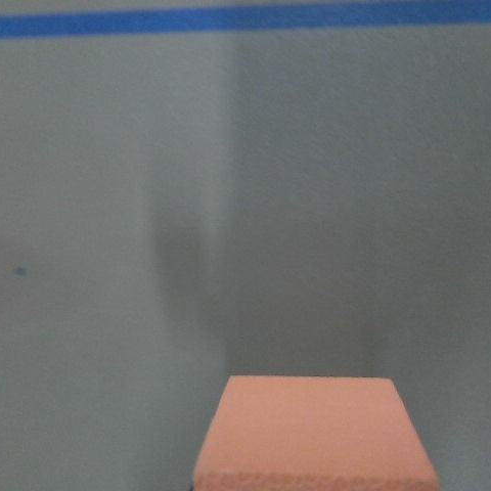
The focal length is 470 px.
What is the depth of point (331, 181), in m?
0.209
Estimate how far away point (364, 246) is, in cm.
20.9
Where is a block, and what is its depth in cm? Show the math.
Location: (284, 434)
Edges: (208, 433), (415, 433)
Apparent size = 415 - 208 = 207 px
True size ≈ 5.6 cm
Depth = focal length · true size / apparent size = 470 · 5.6 / 207 = 12.7 cm
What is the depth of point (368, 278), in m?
0.210
